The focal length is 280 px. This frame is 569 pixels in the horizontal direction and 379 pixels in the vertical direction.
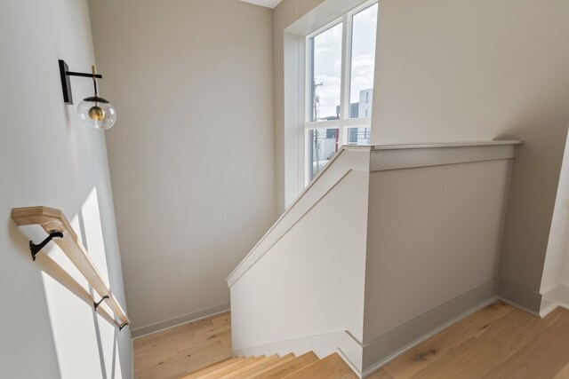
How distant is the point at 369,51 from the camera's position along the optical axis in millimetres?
2500

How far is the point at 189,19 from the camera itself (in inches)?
109

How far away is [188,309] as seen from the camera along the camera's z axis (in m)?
3.22

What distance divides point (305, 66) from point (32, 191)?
3088mm

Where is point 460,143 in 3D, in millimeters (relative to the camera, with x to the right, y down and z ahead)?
(770, -202, 1229)

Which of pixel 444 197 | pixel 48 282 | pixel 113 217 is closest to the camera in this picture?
pixel 48 282

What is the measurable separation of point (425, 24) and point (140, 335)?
374cm

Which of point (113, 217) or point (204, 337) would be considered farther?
point (204, 337)

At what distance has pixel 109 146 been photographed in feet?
8.50

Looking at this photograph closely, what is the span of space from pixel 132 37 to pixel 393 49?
2.24m

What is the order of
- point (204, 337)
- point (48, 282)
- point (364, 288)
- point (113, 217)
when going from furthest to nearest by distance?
point (204, 337), point (113, 217), point (364, 288), point (48, 282)

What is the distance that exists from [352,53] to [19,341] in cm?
293

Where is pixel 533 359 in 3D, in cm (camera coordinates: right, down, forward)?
(104, 71, 118)

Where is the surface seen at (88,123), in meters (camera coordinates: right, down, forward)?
(-0.88, -0.29, 1.26)

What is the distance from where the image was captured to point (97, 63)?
2441mm

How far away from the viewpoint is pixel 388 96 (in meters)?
2.05

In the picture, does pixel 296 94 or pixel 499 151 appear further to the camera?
pixel 296 94

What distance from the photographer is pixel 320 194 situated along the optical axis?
120 centimetres

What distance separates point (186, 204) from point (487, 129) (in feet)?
8.75

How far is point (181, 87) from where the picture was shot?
9.24ft

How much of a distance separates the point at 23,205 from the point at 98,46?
244 cm

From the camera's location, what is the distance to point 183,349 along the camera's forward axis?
2.85m

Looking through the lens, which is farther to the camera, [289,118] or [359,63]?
[289,118]
